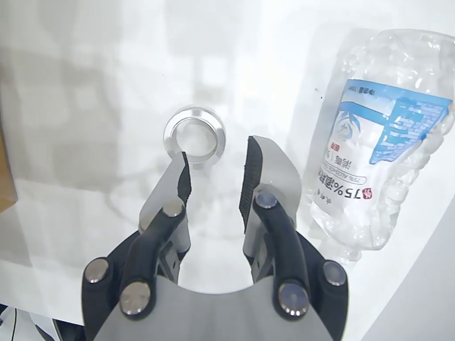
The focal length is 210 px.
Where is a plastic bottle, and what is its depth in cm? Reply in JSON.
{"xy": [408, 84], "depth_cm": 10.7}
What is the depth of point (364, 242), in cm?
14.2
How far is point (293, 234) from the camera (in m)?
0.07
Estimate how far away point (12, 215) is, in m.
0.22
